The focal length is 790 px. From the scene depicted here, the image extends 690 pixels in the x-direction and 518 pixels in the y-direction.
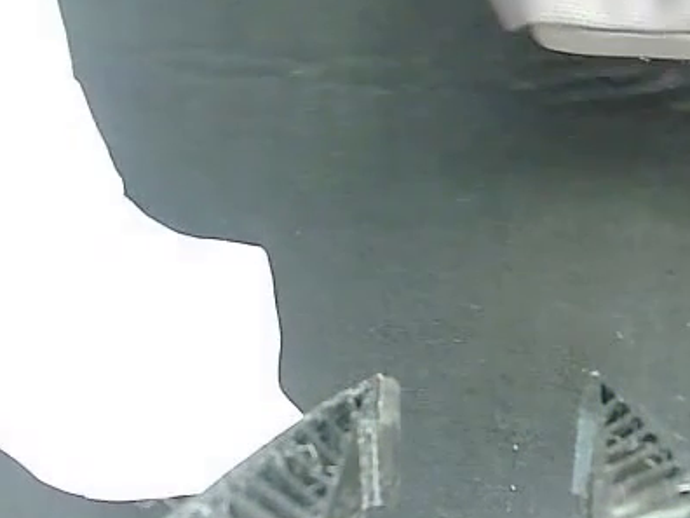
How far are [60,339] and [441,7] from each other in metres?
0.17

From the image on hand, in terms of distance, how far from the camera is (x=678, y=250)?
26.5 cm

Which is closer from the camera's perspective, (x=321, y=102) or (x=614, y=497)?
(x=614, y=497)

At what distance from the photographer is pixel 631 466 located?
0.11 metres

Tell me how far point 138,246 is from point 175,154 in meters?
0.04

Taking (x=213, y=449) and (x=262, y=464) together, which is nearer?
(x=262, y=464)

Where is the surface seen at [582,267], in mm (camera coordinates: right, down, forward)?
(82, 3, 269)

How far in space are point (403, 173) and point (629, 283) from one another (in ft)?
0.29

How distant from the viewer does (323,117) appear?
27.2 cm

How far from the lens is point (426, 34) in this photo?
26.6 cm

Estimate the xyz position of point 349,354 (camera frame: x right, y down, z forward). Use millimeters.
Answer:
(2, 34, 280)

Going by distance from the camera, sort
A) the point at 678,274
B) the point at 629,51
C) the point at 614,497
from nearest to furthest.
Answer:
the point at 614,497, the point at 629,51, the point at 678,274

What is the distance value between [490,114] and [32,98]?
0.15m

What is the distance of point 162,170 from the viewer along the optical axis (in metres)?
0.28

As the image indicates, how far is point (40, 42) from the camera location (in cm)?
27.9

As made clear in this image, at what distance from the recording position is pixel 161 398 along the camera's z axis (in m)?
0.29

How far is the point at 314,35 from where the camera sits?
27.0 centimetres

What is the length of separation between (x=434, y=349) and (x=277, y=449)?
0.17 metres

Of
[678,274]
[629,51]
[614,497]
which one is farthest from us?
[678,274]

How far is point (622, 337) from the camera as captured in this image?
27.0 cm

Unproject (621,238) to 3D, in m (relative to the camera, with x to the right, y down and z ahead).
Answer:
(0.095, -0.007, 0.266)

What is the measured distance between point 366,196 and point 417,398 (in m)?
0.07

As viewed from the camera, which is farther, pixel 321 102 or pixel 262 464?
pixel 321 102
